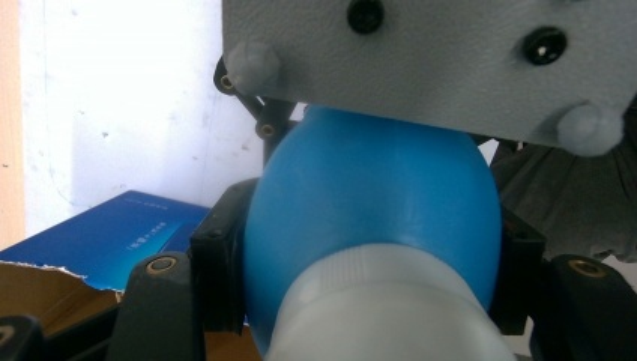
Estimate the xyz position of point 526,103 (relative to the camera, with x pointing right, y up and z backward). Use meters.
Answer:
(0.042, 0.016, -0.065)

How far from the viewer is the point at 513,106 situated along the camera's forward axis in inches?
2.58

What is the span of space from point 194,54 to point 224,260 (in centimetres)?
31.1

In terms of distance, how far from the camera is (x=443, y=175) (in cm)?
6.9

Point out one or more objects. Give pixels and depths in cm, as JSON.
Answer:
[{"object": "rounded blue shoulder", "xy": [376, 196], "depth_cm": 6.6}]

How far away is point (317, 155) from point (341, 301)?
0.03 m

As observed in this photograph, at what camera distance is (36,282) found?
27.2 centimetres

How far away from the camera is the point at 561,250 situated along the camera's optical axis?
1.438 feet

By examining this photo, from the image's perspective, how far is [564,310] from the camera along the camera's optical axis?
6.3 centimetres

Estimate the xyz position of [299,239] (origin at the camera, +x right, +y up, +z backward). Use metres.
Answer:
(-0.004, -0.012, -0.067)

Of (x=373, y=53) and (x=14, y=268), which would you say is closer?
(x=373, y=53)

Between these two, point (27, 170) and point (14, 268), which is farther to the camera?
point (27, 170)

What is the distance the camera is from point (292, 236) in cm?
6.9

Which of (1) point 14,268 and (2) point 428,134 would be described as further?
(1) point 14,268

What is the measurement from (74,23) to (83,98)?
74 millimetres

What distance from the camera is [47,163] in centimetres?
37.0

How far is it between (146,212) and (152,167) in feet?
0.20

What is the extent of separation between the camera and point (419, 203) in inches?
2.58
